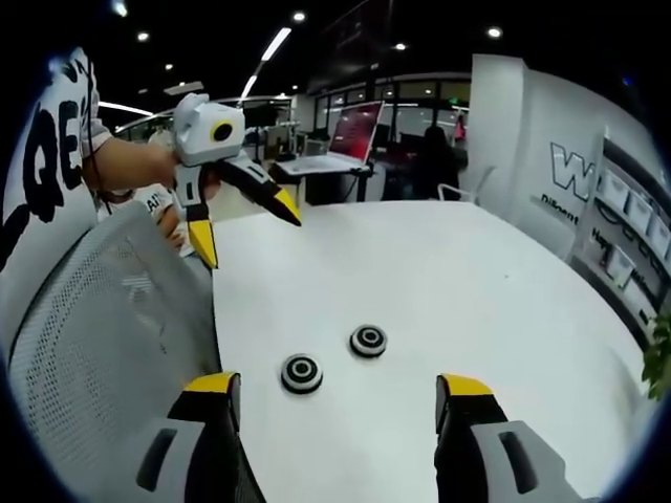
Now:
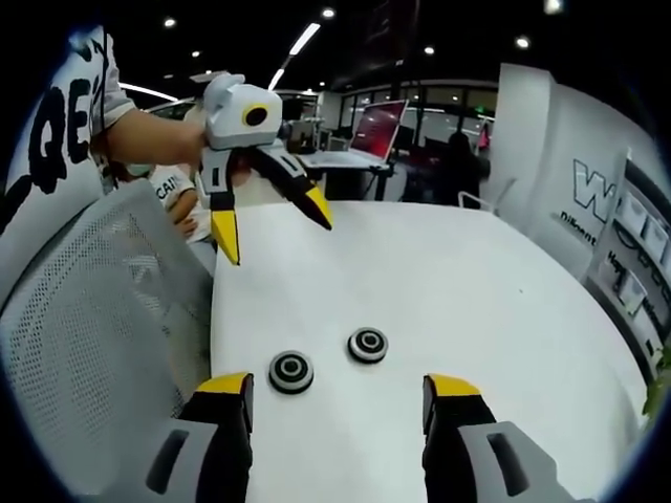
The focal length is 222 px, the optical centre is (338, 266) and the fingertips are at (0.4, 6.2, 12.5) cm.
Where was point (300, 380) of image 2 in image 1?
[310, 381]
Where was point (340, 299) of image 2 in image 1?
[336, 300]
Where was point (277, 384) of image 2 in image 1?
[289, 385]
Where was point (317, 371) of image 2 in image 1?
[324, 370]
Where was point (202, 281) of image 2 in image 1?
[202, 296]
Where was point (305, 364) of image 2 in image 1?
[314, 365]
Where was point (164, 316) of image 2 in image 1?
[161, 333]
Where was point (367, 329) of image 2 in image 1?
[367, 326]
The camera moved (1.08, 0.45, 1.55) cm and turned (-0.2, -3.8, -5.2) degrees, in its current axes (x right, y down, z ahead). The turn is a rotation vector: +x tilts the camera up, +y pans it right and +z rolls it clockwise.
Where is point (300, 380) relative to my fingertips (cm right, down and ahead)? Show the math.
In image 1: (310, 381)
Lens distortion: small
Without the rotation = (310, 381) rotated by (0.2, 3.8, 5.2) degrees = (315, 377)
Parallax in x = 315 - 300 = 15 px
Pixels from centre = 315 - 338 = -23 px
Depth = (focal length · move right - pixels from centre · move ahead) / parallax = (222 · 1.08 - (-23) · 1.55) / 15 = (239.76 - (-35.65)) / 15 = 275.41 / 15 = 18.4 cm
Right of the camera ≈ -3.5 cm
Down from the camera ≈ 10.6 cm
From the fingertips = (right, down, depth) - fingertips = (-3.5, 10.6, 18.4) - (0.4, 6.2, 12.5) = (-3.9, 4.4, 5.9) cm
Between the fingers? no
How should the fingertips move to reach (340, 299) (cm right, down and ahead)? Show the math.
In image 1: (336, 300)
Lens distortion: small
Without the rotation = (336, 300) rotated by (0.2, 3.8, 5.2) degrees = (348, 300)
Parallax in x = 348 - 340 = 8 px, too small to triangulate
Estimated depth ≈ 30.6 cm
Right of the camera = (x - centre x) · depth / focal length = (340 - 338) · 30.6 / 222 = 0.3 cm
Down from the camera = (y - centre y) · depth / focal length = (299 - 266) · 30.6 / 222 = 4.5 cm
From the fingertips = (right, down, depth) - fingertips = (0.3, 4.5, 30.6) - (0.4, 6.2, 12.5) = (-0.1, -1.7, 18.1) cm
Between the fingers? no
